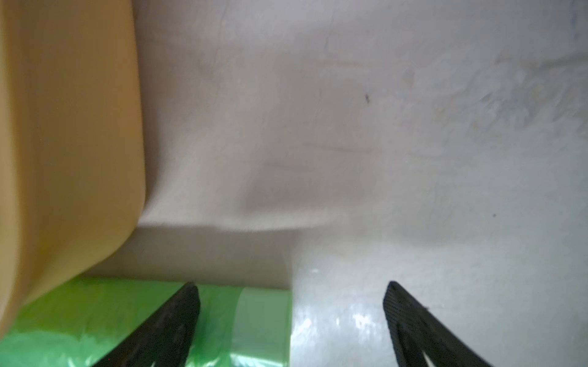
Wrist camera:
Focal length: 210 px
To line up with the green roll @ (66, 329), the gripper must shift left.
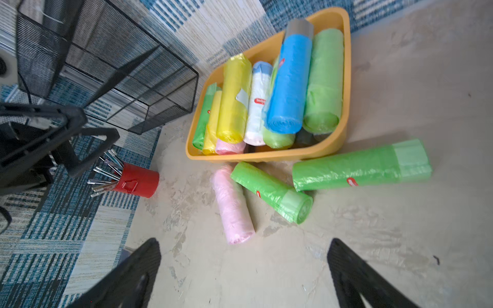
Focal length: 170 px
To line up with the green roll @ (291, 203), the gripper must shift right.
